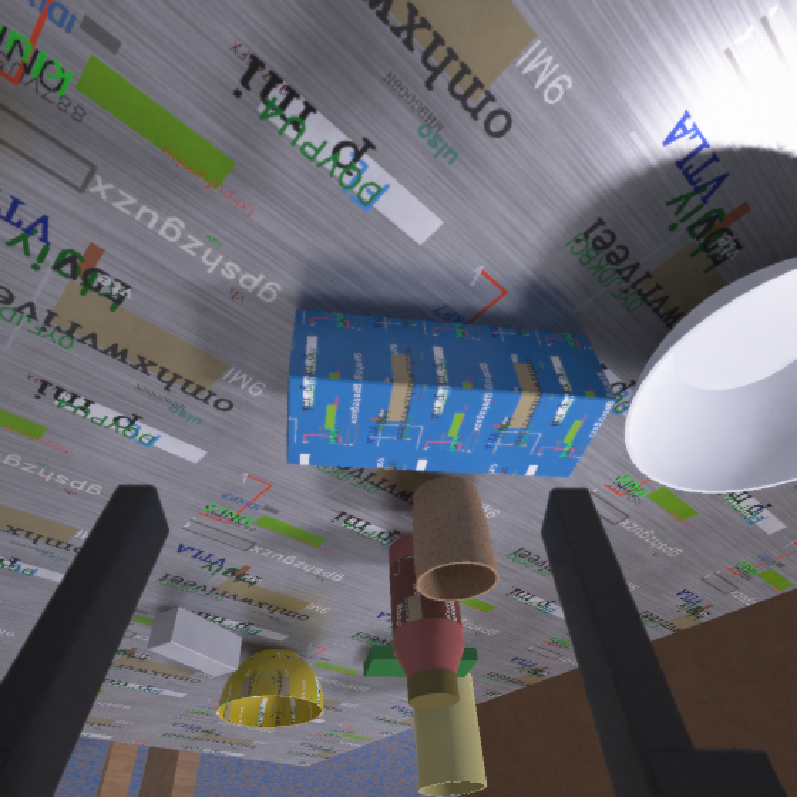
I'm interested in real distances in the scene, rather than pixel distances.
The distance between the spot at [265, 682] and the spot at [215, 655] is 49 millimeters.
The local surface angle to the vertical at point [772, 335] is 90°.
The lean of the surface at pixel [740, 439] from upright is 43°.
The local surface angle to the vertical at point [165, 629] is 1°.
